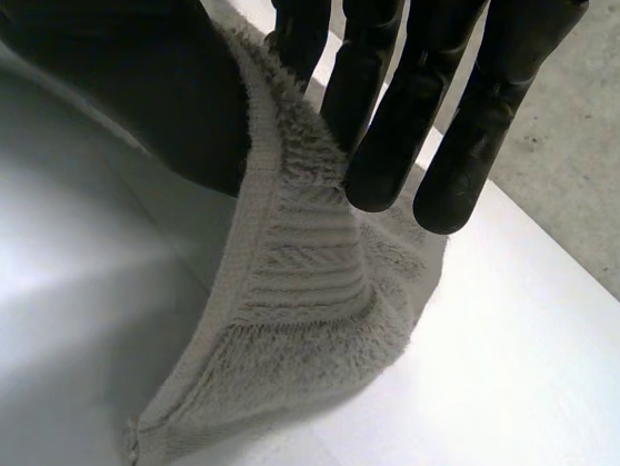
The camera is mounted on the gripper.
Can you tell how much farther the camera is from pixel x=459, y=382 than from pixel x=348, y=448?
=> 2.7 inches.
